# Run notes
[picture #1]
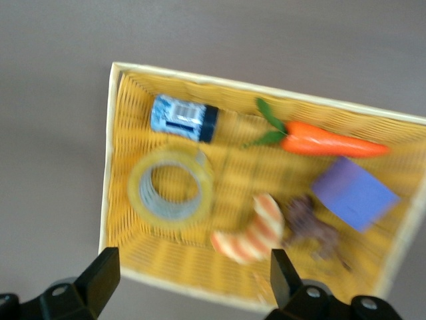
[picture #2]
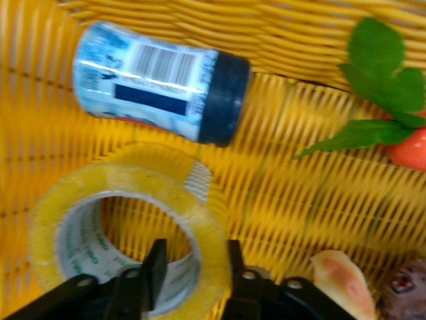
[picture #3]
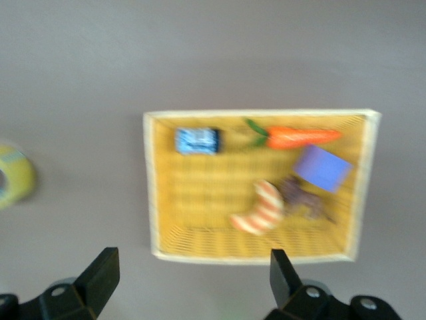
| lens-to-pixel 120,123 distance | 495 mm |
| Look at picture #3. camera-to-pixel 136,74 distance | 473 mm |
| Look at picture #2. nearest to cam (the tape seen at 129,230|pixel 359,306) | pixel 359,306 |
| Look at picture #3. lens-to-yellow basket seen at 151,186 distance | 459 mm |
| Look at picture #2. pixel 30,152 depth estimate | 140 mm |
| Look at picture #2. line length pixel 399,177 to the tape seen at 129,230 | 188 mm |
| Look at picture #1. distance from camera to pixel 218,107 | 335 mm |
